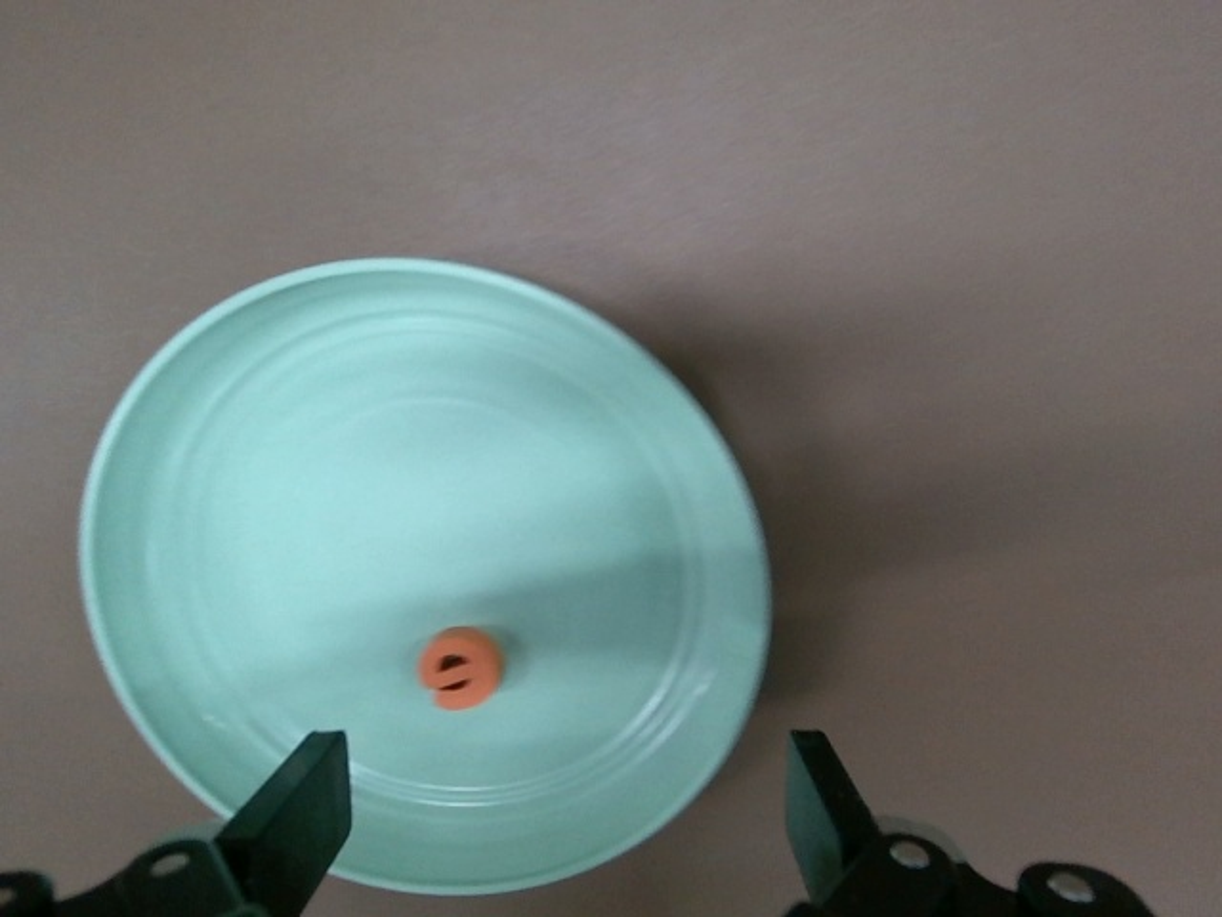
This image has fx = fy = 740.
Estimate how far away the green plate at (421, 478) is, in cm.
20.5
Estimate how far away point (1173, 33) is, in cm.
18.8
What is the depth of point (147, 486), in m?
0.210
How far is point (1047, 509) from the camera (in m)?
0.220
